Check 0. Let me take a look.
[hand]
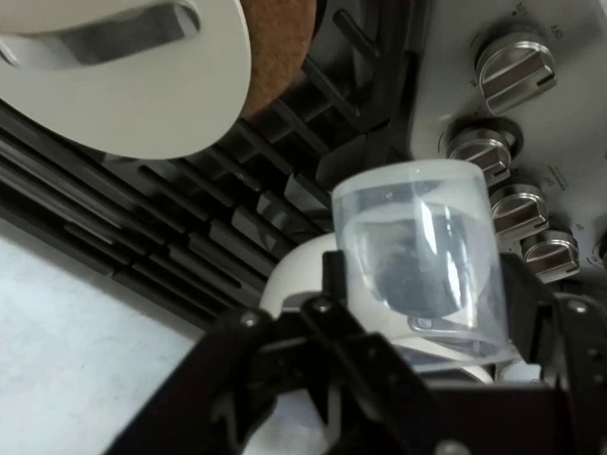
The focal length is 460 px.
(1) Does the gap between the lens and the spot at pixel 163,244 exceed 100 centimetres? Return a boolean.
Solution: false
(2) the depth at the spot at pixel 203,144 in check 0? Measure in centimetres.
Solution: 31.5 centimetres
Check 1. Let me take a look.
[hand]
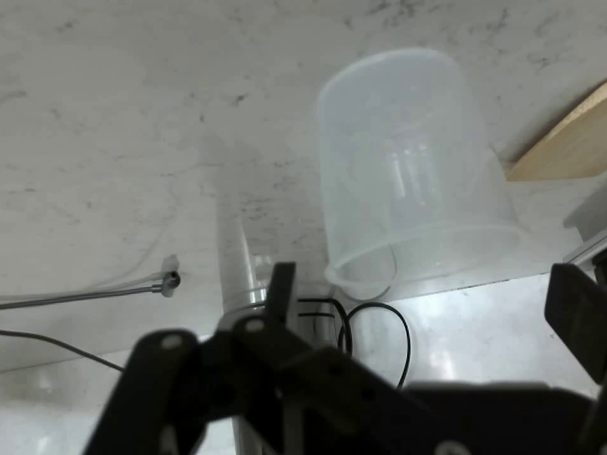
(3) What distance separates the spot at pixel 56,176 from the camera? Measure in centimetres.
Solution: 19.6 centimetres
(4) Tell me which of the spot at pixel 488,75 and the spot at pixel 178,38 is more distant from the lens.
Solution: the spot at pixel 488,75
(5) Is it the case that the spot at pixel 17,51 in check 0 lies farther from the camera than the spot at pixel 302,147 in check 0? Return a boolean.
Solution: false
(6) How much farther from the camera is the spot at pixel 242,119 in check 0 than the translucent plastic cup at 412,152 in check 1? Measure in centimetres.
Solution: 18.6 centimetres
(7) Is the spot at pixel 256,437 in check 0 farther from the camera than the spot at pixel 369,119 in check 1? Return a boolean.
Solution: true
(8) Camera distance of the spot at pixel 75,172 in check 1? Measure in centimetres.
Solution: 19.5 centimetres
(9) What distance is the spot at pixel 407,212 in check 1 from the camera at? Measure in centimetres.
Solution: 12.3 centimetres
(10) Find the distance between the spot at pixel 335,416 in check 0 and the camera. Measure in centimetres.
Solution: 10.5 centimetres
